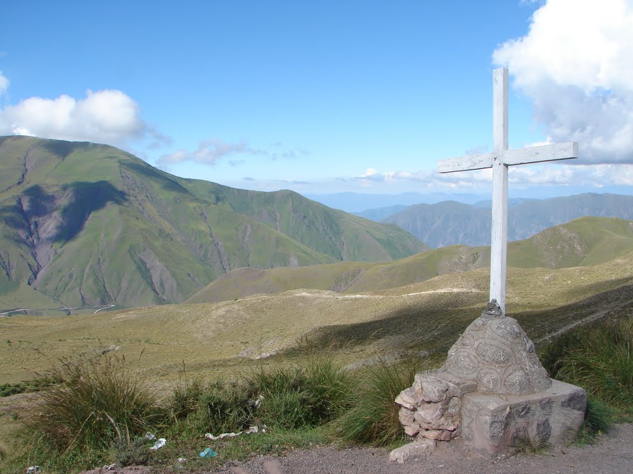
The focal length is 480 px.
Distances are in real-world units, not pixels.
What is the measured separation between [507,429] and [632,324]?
4596 mm

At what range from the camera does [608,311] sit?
14836 mm

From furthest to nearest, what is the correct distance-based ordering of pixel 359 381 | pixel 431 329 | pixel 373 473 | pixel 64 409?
pixel 431 329 → pixel 359 381 → pixel 64 409 → pixel 373 473

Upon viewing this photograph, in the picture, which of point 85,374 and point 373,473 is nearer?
point 373,473

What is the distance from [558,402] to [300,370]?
3817 mm

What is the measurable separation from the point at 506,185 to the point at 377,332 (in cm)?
1626

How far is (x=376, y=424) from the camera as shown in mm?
6245

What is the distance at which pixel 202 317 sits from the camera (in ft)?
126

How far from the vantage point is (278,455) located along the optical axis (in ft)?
19.1

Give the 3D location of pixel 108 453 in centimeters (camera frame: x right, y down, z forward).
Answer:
(-258, 269, 595)

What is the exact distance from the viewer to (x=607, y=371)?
741 cm

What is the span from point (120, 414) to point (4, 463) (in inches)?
55.9

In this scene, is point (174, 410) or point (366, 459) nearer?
point (366, 459)

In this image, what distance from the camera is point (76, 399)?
632 cm

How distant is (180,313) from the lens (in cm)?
4053

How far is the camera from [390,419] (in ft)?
20.4

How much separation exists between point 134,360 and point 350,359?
1142cm

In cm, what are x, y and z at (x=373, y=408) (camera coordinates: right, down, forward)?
(75, 226, 633)

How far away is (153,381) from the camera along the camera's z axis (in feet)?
41.0

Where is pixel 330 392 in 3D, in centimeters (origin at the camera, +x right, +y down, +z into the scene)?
(21, 240, 739)

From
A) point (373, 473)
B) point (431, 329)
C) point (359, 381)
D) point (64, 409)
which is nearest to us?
point (373, 473)

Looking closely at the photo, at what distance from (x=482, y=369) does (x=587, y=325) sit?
736 centimetres
